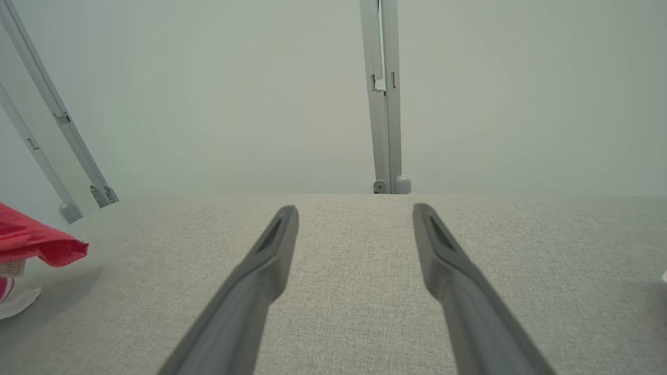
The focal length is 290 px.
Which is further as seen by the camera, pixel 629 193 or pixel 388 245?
pixel 629 193

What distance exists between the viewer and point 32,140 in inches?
33.23

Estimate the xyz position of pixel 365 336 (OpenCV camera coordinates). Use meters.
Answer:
(0.027, 0.123, 0.237)

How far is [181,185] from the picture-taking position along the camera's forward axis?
95.5 cm

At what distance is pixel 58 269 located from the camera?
400 millimetres

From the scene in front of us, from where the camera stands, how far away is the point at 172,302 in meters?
0.305

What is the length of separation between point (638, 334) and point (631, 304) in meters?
0.031

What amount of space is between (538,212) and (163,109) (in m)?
0.917

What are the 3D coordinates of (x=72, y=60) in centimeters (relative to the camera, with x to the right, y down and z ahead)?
(-74.7, -36.5, 83.1)

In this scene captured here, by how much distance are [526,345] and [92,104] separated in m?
1.173

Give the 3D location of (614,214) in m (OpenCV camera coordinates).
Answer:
(0.342, 0.033, 0.329)

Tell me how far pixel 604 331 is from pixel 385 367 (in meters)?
0.172

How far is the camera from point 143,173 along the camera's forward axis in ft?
3.201

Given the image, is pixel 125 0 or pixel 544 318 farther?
pixel 125 0

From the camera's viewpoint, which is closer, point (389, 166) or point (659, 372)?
point (659, 372)

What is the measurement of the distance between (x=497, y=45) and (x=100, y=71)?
1.020m

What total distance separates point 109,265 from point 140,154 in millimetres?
675

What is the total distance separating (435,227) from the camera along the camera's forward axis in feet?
0.312

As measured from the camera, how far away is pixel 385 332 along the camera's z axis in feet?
0.779

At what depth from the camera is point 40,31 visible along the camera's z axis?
0.809 m

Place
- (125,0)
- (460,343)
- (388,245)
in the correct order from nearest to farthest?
(460,343) → (388,245) → (125,0)

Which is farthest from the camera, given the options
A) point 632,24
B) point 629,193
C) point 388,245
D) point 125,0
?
point 125,0

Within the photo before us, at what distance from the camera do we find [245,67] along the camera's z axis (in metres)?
0.714
